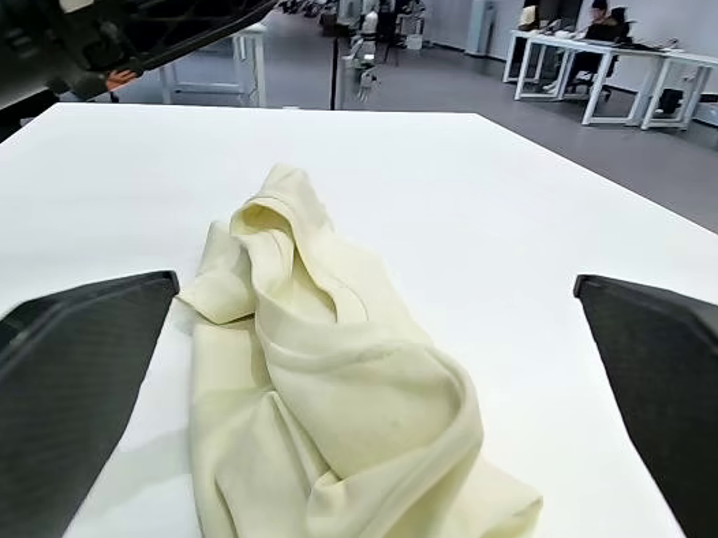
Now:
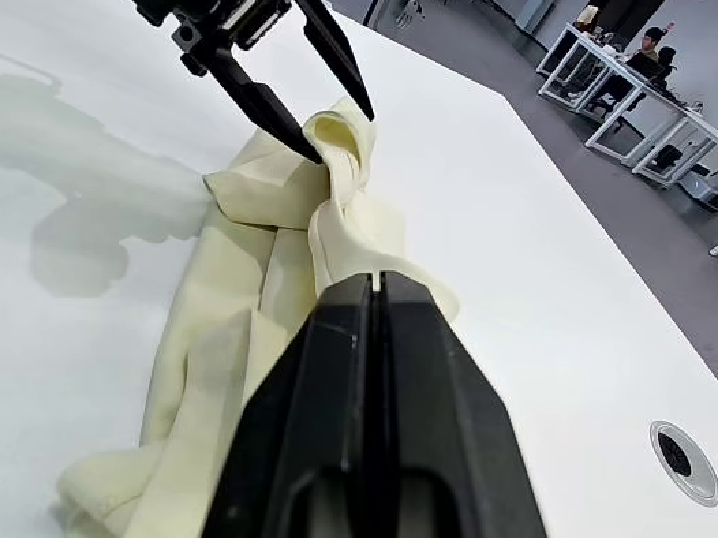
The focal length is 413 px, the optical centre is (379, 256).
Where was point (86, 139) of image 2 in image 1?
hidden
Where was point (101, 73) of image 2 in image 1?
[67, 251]
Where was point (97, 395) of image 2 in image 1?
out of view
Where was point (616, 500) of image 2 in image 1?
out of view
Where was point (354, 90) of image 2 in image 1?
moved
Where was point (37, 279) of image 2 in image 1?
hidden
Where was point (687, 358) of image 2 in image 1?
out of view
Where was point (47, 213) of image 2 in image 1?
hidden
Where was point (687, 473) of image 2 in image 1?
out of view
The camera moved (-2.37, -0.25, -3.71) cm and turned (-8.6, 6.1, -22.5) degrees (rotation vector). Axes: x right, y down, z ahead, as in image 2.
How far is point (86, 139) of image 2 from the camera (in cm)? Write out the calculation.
Same point in image 1: hidden, so can't triangulate
Depth ≈ 24.4 cm
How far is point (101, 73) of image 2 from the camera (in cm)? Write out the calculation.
Same point in image 1: (67, 251)
Lens distortion: small
Without the rotation = (67, 251) rotated by (8.6, -6.1, 22.5) degrees = (22, 41)
Disparity in x = 22 − 101 = -79 px
Pixels from centre = 22 − 379 = -357 px
Depth = (focal length × move right − pixels from centre × move ahead) ÷ disparity = (413 × (-2.37) − (-357) × (-3.71)) ÷ (-79) = (-978.81 − 1324.47) ÷ (-79) = -2303.28 ÷ (-79) = 29.2 cm
